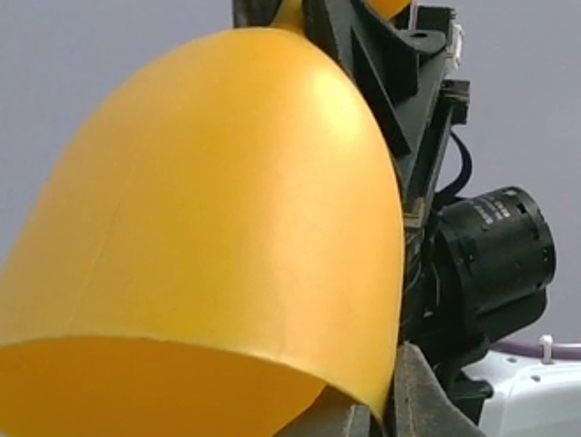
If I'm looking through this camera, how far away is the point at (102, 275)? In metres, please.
0.113

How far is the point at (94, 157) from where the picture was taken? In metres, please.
0.136

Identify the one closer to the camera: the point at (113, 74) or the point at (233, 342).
point at (233, 342)

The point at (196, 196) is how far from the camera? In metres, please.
0.122

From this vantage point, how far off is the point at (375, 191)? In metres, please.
0.147

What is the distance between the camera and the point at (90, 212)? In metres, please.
0.124

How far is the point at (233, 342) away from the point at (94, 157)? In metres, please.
0.051

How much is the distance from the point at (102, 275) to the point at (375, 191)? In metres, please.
0.061

